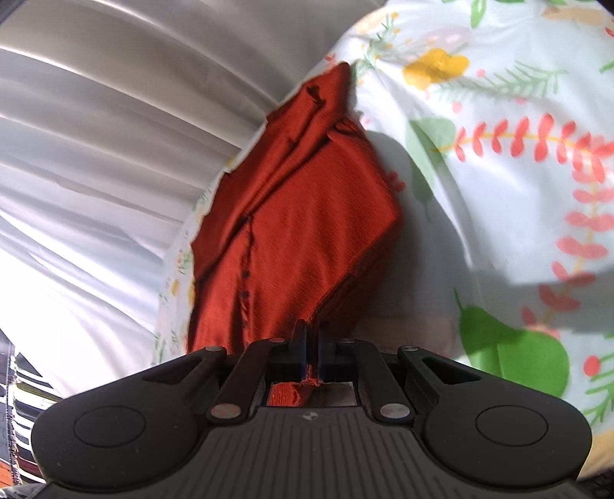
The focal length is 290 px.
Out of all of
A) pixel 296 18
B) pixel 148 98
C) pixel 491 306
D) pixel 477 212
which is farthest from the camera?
pixel 148 98

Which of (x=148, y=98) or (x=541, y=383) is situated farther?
(x=148, y=98)

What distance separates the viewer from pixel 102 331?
81.5 centimetres

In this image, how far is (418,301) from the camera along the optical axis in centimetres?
17.6

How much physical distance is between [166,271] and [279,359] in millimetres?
922

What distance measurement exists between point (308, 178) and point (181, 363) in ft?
0.904

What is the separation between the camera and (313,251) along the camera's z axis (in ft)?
0.871

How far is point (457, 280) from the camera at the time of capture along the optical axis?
158 mm

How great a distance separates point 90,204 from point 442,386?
3.244 ft

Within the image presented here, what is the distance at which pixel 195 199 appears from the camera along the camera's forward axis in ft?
2.592

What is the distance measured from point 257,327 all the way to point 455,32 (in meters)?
0.389

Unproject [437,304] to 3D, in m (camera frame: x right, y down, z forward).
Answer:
(0.078, 0.027, 0.165)

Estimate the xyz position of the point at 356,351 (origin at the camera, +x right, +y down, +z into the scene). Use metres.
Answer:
(0.015, 0.030, 0.092)

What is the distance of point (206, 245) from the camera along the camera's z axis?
22.11 inches

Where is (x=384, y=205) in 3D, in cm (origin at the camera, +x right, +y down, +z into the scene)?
(5.3, -4.1, 20.5)

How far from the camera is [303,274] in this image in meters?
0.266

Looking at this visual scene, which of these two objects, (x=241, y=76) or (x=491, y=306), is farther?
(x=241, y=76)

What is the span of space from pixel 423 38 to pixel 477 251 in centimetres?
27.5

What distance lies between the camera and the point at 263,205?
0.404 meters

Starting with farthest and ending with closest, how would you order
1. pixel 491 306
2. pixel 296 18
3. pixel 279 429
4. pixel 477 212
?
pixel 296 18, pixel 477 212, pixel 491 306, pixel 279 429

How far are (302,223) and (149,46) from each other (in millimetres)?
504

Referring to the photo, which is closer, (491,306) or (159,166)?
(491,306)

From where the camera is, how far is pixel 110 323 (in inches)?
32.92
